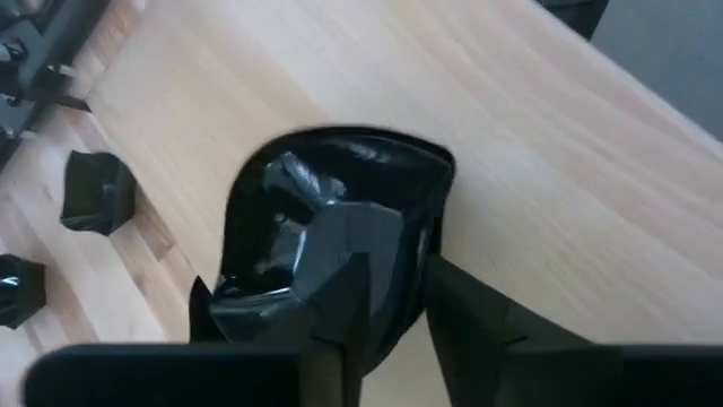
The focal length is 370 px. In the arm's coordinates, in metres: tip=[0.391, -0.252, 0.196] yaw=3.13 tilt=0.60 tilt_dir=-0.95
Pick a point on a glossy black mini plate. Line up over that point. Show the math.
Glossy black mini plate: at (328, 244)
Spot straight below the gripper: (399, 267)
Error right in the picture ≈ -0.023 m
Error up in the picture ≈ 0.008 m
Picture right, in the arm's axes = (cos(yaw), sin(yaw)) = (cos(3.13), sin(3.13)) = (-1.000, 0.012)
Picture up, in the arm's axes = (-sin(yaw), cos(yaw)) = (-0.012, -1.000)
Move = error right × picture right + error up × picture up = -0.023 × (-1.000, 0.012) + 0.008 × (-0.012, -1.000) = (0.023, -0.008) m
Target = tip + move = (0.391, -0.252) + (0.023, -0.008) = (0.414, -0.260) m
Distance to move = √(0.023² + (-0.008)²) = 0.024 m
Lined up before moving (within 0.02 m)? 0.024 ≥ 0.02, so no
